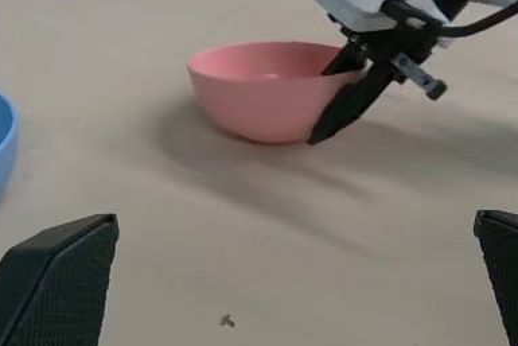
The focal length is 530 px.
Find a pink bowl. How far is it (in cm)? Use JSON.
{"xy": [259, 84], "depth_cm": 36.2}
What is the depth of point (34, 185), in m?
0.359
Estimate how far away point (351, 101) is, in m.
0.367
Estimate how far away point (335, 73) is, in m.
0.380
